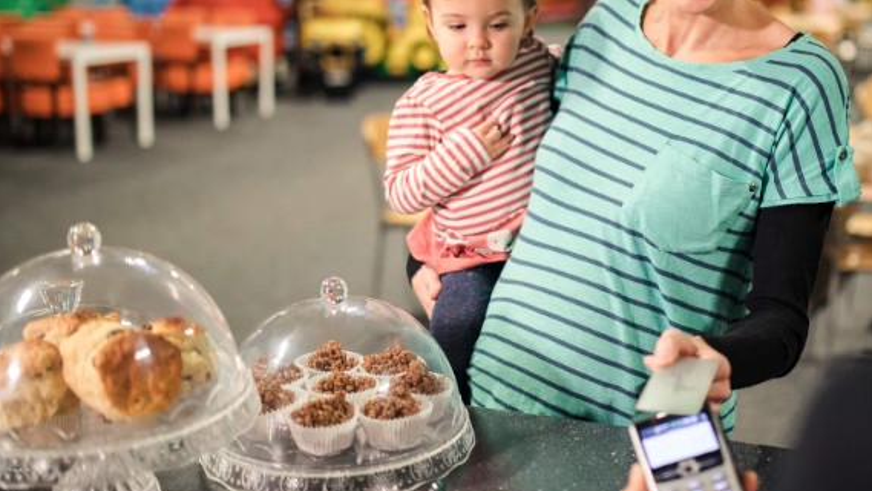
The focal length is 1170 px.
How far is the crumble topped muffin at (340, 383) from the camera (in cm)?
155.2
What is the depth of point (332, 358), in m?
1.608
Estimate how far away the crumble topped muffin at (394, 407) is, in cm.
149.7
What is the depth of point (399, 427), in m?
1.471
